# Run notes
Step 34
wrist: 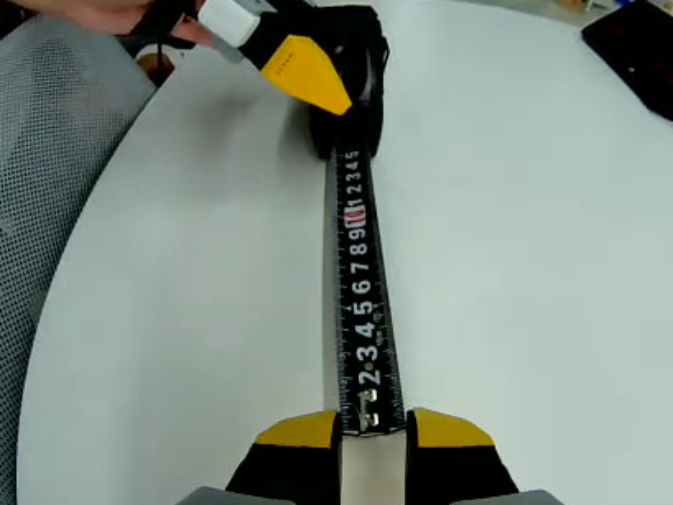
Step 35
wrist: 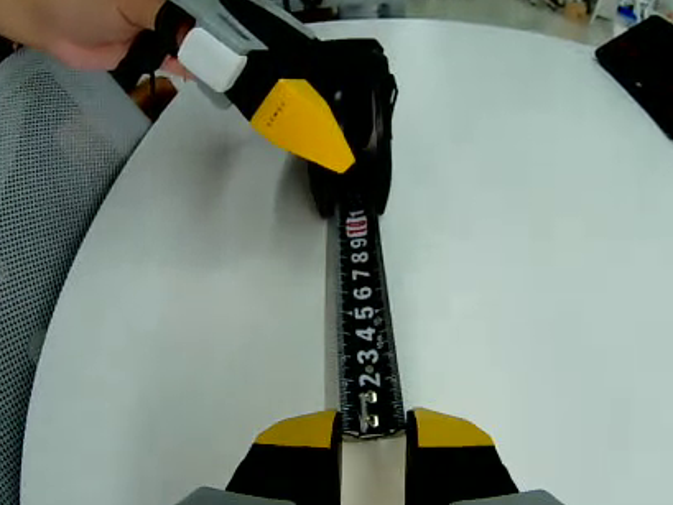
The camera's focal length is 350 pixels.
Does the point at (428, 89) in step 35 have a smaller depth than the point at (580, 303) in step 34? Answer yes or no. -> No.
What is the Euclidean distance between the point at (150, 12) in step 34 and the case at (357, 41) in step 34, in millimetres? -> 141
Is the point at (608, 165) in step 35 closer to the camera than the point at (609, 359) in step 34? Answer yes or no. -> No.
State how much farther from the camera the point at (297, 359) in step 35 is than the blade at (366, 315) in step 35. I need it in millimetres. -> 25
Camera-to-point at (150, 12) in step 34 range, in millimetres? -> 163
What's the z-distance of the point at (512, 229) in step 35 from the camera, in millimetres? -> 191
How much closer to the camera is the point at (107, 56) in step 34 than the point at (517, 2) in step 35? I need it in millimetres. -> 2449
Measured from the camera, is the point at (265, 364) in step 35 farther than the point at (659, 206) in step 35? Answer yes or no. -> No.
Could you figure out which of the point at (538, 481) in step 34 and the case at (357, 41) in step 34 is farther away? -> case at (357, 41) in step 34
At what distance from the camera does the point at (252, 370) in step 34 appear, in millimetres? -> 153
